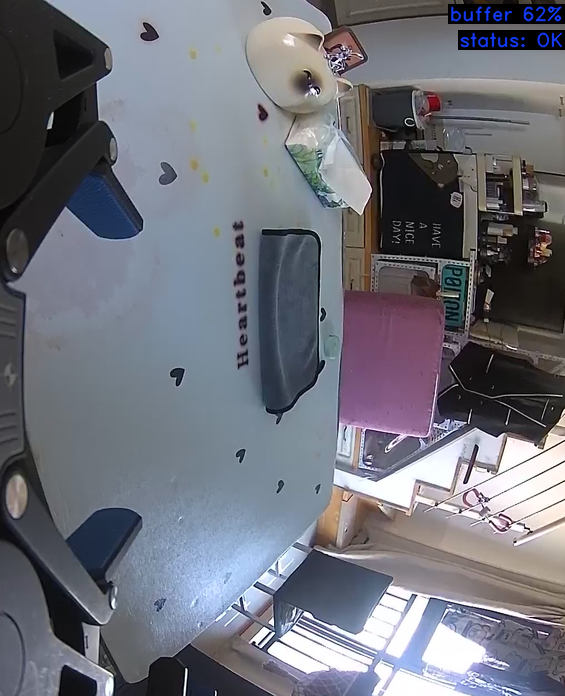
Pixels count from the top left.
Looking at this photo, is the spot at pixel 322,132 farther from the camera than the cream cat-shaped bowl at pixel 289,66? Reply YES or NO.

YES.

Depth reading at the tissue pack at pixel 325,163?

The photo places the tissue pack at pixel 325,163 at a depth of 620 mm.

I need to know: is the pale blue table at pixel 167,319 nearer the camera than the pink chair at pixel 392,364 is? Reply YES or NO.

YES.

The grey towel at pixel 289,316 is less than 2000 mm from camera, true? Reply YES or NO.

YES.

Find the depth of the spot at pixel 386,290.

Measured from the camera, the spot at pixel 386,290 is 2279 mm away.

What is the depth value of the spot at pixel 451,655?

The spot at pixel 451,655 lies at roughly 2040 mm from the camera.

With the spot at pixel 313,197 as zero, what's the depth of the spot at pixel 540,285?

Along the optical axis, the spot at pixel 540,285 is offset behind the spot at pixel 313,197 by 1413 mm.

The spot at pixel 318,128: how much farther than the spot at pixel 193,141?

Seen from the camera, the spot at pixel 318,128 lies further off than the spot at pixel 193,141 by about 140 mm.

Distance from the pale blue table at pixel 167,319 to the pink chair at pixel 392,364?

As the crow flies, the pink chair at pixel 392,364 to the pale blue table at pixel 167,319 is 1778 mm.

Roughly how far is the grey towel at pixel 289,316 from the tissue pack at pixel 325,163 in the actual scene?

The estimated distance from the tissue pack at pixel 325,163 to the grey towel at pixel 289,316 is 264 mm.

